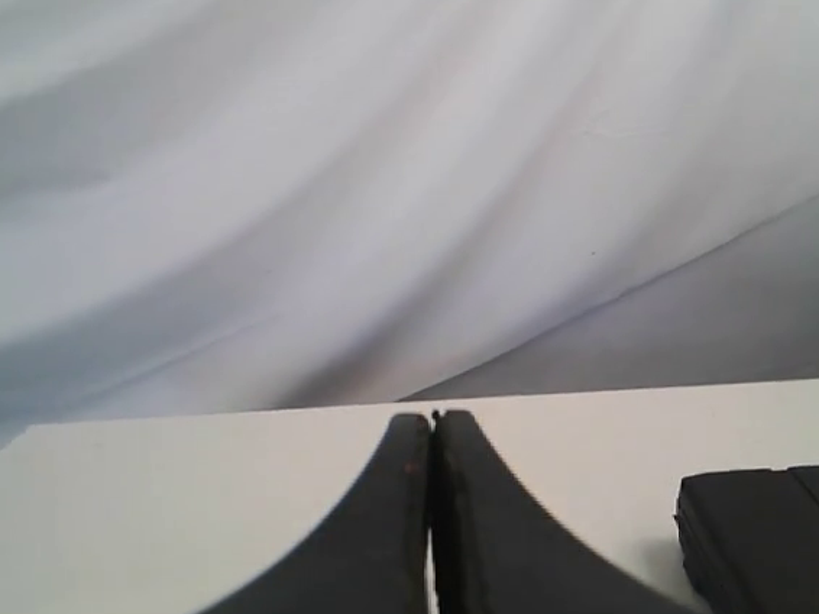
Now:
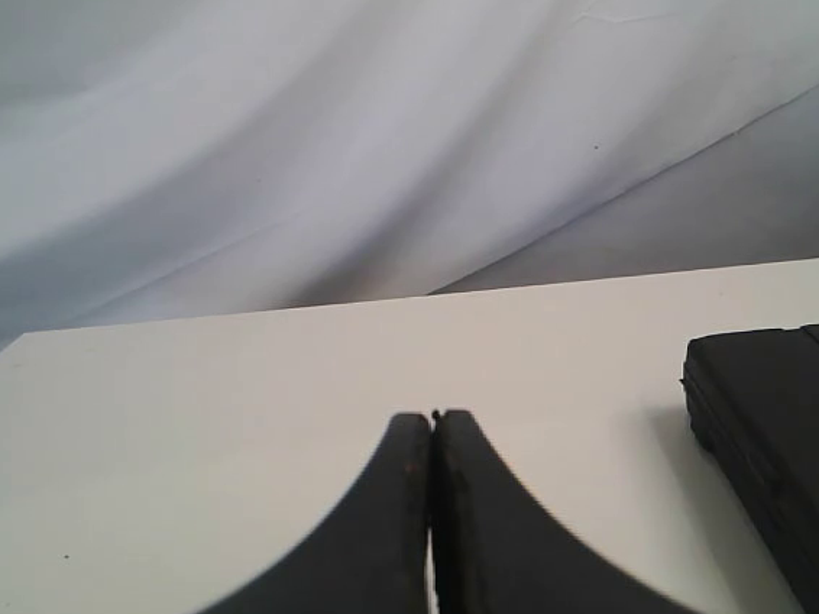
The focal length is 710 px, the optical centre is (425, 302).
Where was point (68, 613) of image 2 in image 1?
out of view
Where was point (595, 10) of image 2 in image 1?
[592, 128]
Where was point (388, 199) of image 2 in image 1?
[390, 295]
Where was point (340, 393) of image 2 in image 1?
hidden
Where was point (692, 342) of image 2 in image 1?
[684, 480]
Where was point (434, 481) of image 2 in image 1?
on the gripper
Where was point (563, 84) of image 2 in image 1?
[561, 194]
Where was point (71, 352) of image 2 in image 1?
[74, 450]
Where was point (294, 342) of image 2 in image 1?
[295, 448]
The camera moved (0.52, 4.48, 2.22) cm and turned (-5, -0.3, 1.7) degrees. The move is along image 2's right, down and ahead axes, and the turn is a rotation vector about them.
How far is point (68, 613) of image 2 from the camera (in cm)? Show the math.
In image 1: out of view, so can't triangulate
Estimated depth ≈ 38.2 cm
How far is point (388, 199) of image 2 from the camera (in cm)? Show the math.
In image 1: (390, 295)
Lens distortion: small
Corrected for the turn = (390, 295) rotated by (5, 0.3, -1.7) degrees = (392, 234)
Disparity in y = 234 − 199 = 35 px
Pixels from centre = 234 − 302 = -68 px
Depth = (focal length × move down − pixels from centre × move ahead) / disparity = (710 × 4.48 − (-68) × 2.22) / 35 = (3180.8 − (-150.96)) / 35 = 3331.76 / 35 = 95.2 cm
